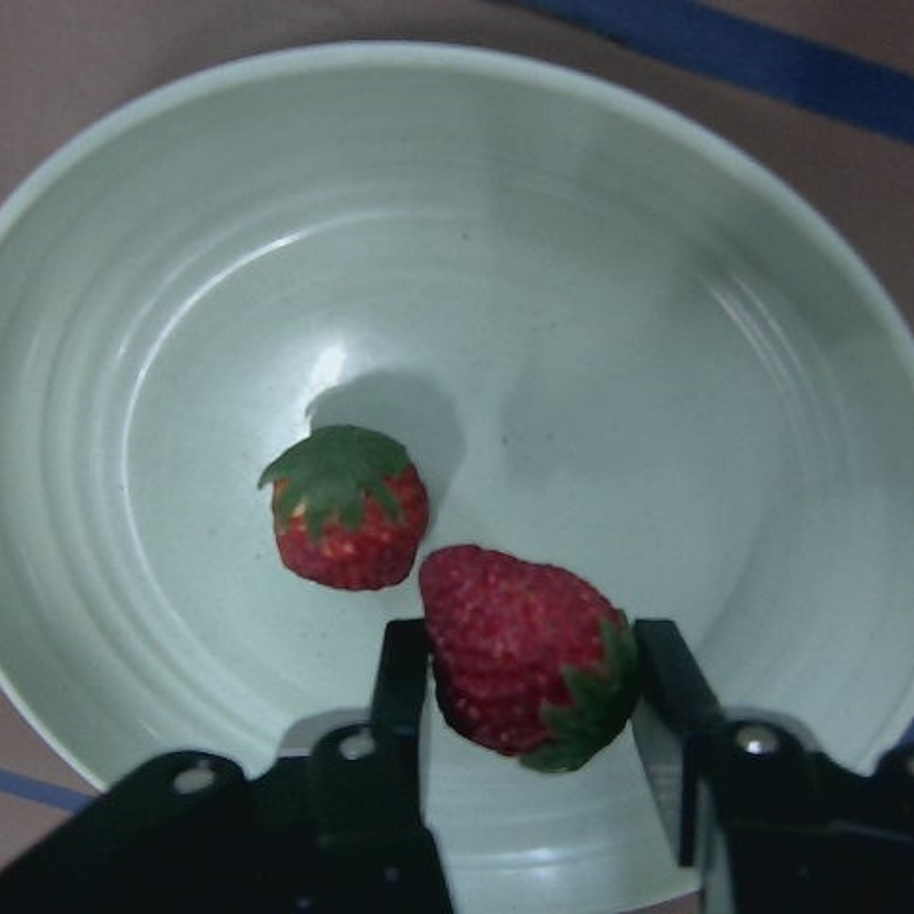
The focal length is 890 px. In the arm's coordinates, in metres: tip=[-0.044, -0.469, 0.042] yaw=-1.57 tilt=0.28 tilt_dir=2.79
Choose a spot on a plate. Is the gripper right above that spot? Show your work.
Plate: pixel (648, 381)
Spot straight below the gripper: (534, 670)
Gap right in the image ≈ 0.020 m
Gap up in the image ≈ 0.042 m
Image right, in the arm's axes = (cos(yaw), sin(yaw)) = (cos(-1.57), sin(-1.57)) = (0.001, -1.000)
Image up, in the arm's axes = (-sin(yaw), cos(yaw)) = (1.000, 0.001)
Move = gap right · image right + gap up · image up = 0.020 · (0.001, -1.000) + 0.042 · (1.000, 0.001) = (0.042, -0.020) m
Target = tip + move = (-0.044, -0.469) + (0.042, -0.020) = (-0.002, -0.489) m
Distance to move = √(0.042² + (-0.020)²) = 0.047 m
Lined up (within 0.02 m)? 0.047 ≥ 0.02, so no
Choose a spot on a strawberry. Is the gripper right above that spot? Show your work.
Strawberry: pixel (534, 648)
Spot straight below the gripper: (534, 670)
Gap right in the image ≈ 0.001 m
Gap up in the image ≈ 0.017 m
Image right, in the arm's axes = (cos(yaw), sin(yaw)) = (cos(-1.57), sin(-1.57)) = (0.001, -1.000)
Image up, in the arm's axes = (-sin(yaw), cos(yaw)) = (1.000, 0.001)
Move = gap right · image right + gap up · image up = 0.001 · (0.001, -1.000) + 0.017 · (1.000, 0.001) = (0.017, -0.001) m
Target = tip + move = (-0.044, -0.469) + (0.017, -0.001) = (-0.027, -0.470) m
Distance to move = √(0.017² + (-0.001)²) = 0.017 m
Lined up (within 0.02 m)? 0.017 < 0.02, so yes
